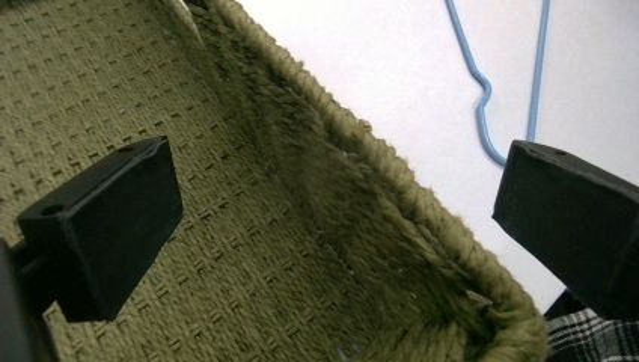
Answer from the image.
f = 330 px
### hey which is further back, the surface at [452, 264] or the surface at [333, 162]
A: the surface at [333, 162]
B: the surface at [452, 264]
A

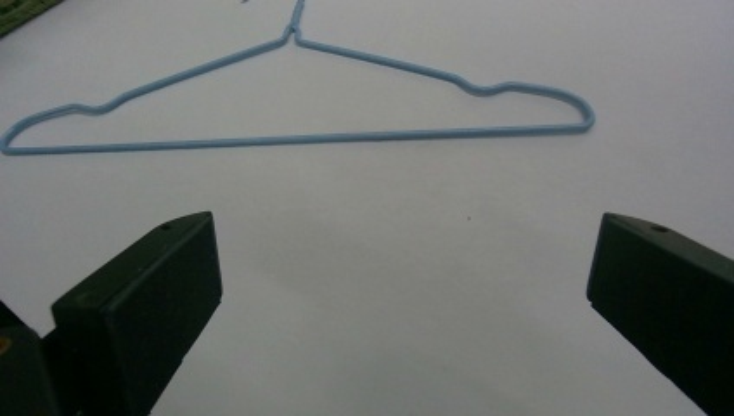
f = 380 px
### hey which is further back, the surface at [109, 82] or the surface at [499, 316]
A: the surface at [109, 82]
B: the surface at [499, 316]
A

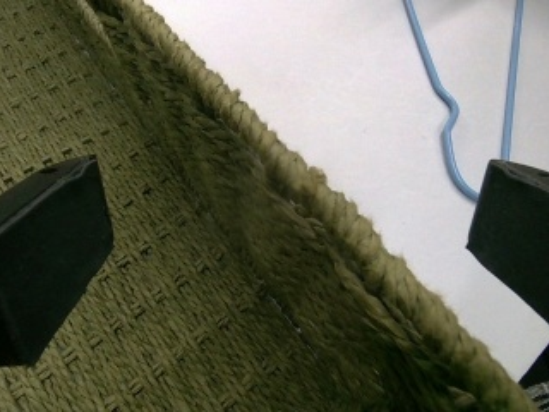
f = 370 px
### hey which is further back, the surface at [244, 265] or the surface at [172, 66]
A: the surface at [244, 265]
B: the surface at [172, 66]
A

